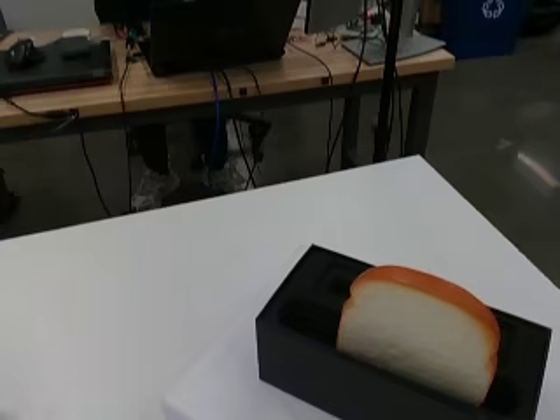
Need depth of the spot at (69, 202) from the camera. (in inches) 90.0 inches or so.
Give the pixel coordinates of the bread. (419, 329)
Measure how far the spot at (91, 20) and the spot at (506, 298) are from each other. (in inches) Best guess: 70.4 inches.
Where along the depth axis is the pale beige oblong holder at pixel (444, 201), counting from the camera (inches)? I can't find the pale beige oblong holder in this picture.
Where in the image do you see a dark laptop, and how far from the camera (in inches)? (219, 34), 51.9 inches
